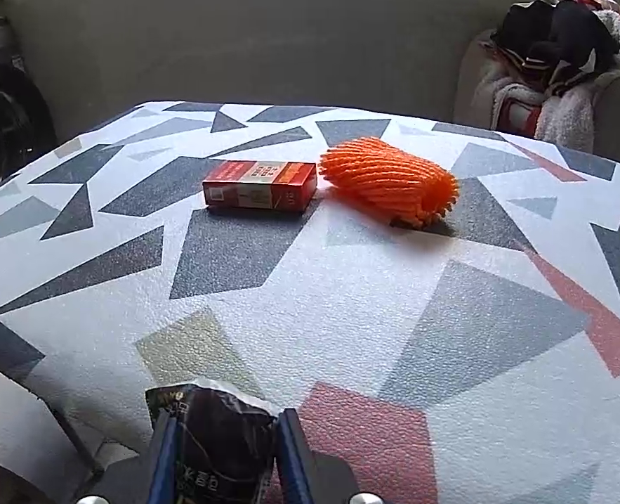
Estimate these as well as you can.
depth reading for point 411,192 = 31.3 centimetres
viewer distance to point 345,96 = 130.1 centimetres
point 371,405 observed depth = 19.0 centimetres
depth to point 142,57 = 113.1 centimetres
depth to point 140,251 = 31.4 centimetres
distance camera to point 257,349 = 22.3 centimetres
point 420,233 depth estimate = 32.5 centimetres
